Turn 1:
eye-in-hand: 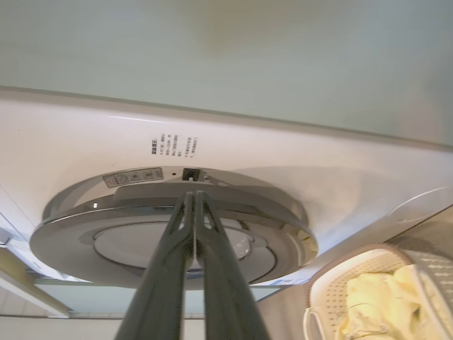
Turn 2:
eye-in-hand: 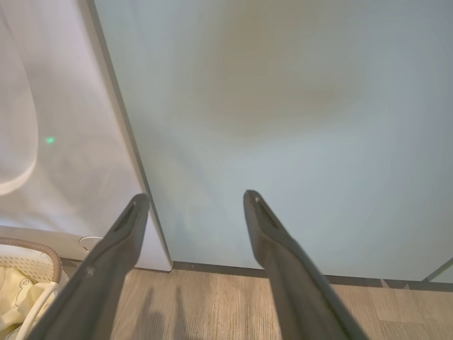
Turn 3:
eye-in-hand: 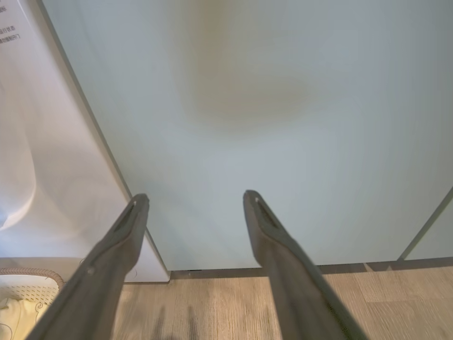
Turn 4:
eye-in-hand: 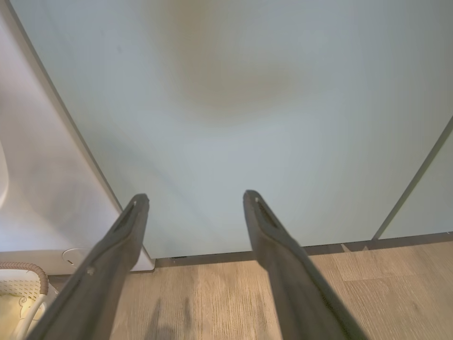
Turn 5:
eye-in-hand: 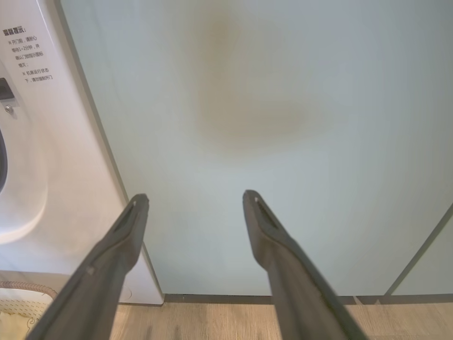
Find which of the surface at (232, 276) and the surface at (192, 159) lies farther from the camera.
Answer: the surface at (232, 276)
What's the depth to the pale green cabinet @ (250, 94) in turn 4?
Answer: 0.226 m
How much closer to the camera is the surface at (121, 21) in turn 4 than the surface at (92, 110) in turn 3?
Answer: 0.042 m
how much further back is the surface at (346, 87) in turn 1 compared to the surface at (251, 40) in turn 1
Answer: 0.036 m
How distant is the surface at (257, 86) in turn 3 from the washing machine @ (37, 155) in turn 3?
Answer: 0.251 m
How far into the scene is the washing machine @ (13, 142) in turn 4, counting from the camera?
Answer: 0.221 m
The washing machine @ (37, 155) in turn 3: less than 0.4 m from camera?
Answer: yep
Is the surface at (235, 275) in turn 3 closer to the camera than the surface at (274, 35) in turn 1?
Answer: nope
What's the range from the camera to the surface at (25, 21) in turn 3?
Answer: 0.156 m
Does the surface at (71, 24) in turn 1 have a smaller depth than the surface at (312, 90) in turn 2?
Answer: yep
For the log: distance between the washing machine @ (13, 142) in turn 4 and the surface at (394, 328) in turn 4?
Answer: 0.634 m
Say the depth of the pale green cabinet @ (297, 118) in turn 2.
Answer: 0.202 m
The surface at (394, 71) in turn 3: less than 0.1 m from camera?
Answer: nope
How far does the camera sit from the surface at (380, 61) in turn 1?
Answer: 0.178 m
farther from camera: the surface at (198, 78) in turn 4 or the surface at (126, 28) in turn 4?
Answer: the surface at (198, 78) in turn 4
